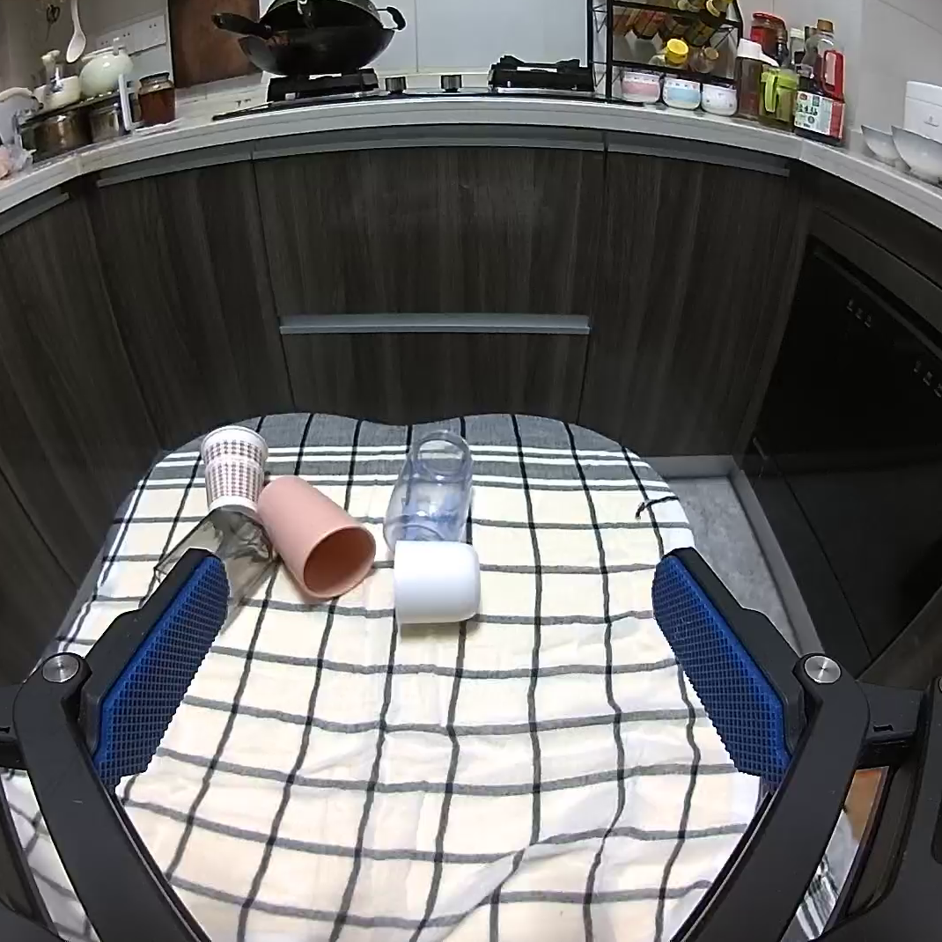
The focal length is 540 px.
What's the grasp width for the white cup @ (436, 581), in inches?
About 2.6 in across.

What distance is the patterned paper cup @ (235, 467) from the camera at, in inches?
Its depth is about 19.8 in.

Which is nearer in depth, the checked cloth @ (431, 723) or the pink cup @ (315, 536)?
The checked cloth is closest.

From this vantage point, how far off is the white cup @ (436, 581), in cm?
Looks like 39.5 cm.

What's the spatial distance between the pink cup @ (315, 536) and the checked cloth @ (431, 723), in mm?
roughly 173 mm

